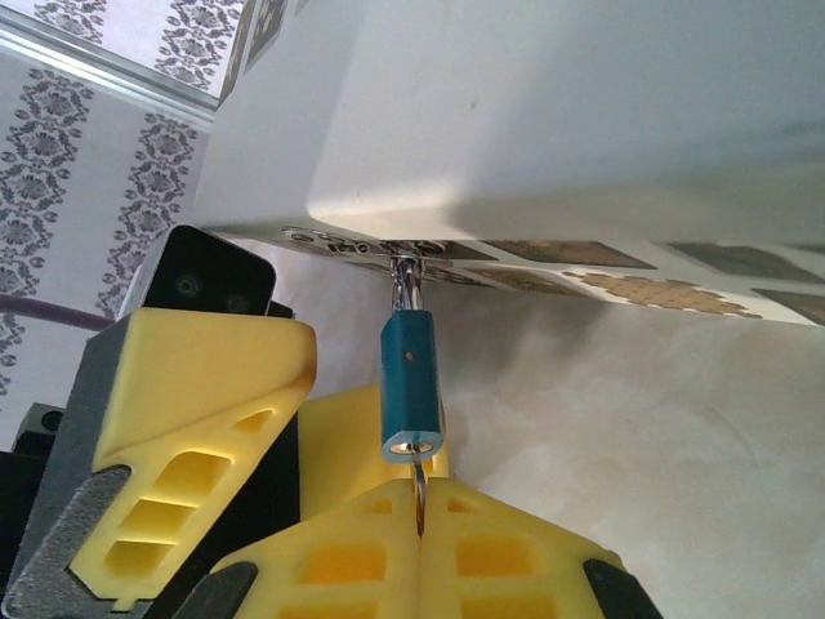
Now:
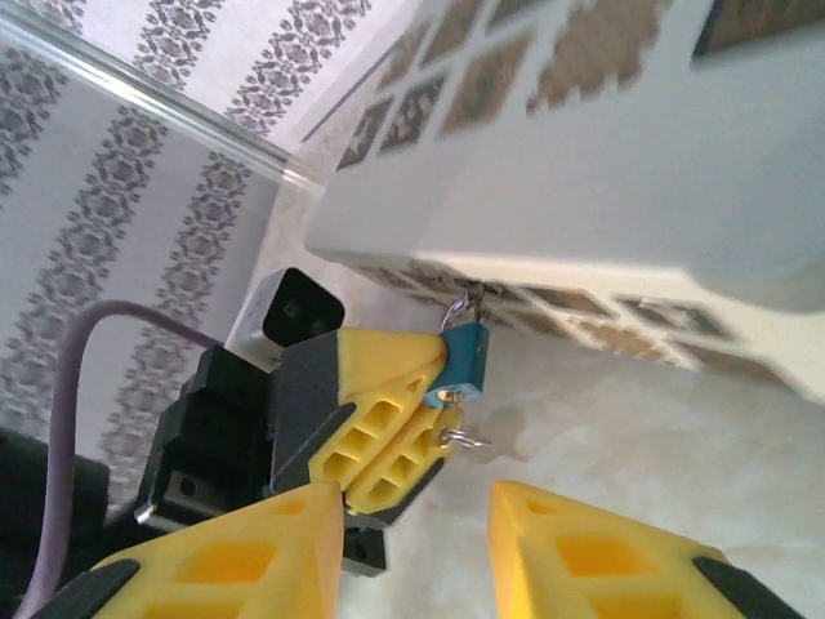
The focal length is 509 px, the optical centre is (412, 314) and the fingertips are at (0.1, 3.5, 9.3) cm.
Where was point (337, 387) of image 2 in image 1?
[98, 435]
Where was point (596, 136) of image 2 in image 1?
out of view
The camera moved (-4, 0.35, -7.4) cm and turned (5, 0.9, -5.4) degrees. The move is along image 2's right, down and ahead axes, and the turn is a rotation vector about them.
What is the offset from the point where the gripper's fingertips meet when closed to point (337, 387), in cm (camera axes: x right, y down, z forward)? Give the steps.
Same point in image 1: (98, 435)
Lens distortion: small
Without the rotation = (98, 435) rotated by (-5, -0.9, 5.4) degrees = (67, 453)
Parallax in x = 67 - 337 = -270 px
Pixels from centre = 67 - 412 = -345 px
Depth = (focal length × move right - pixels from centre × move ahead) / parallax = (509 × (-4) - (-345) × (-7.4)) / (-270) = (-2036 - 2553) / (-270) = -4589 / (-270) = 17.0 cm
Right of the camera = (x - centre x) × depth / focal length = (337 - 412) × 17.0 / 509 = -2.5 cm
Down from the camera = (y - centre y) × depth / focal length = (387 - 314) × 17.0 / 509 = 2.4 cm
Offset = (right, down, depth) - fingertips = (-2.5, 2.4, 17.0) - (0.1, 3.5, 9.3) = (-2.6, -1.1, 7.7) cm
Is that point where the fingertips would close? no
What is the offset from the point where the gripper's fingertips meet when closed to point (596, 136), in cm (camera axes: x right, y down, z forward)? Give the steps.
Same point in image 1: out of view, so can't triangulate
Depth ≈ 12.1 cm
Right of the camera = (x - centre x) × depth / focal length = (596 - 412) × 12.1 / 509 = 4.4 cm
Down from the camera = (y - centre y) × depth / focal length = (136 - 314) × 12.1 / 509 = -4.2 cm
Offset = (right, down, depth) - fingertips = (4.4, -4.2, 12.1) - (0.1, 3.5, 9.3) = (4.3, -7.7, 2.8) cm
Is that point where the fingertips would close? no
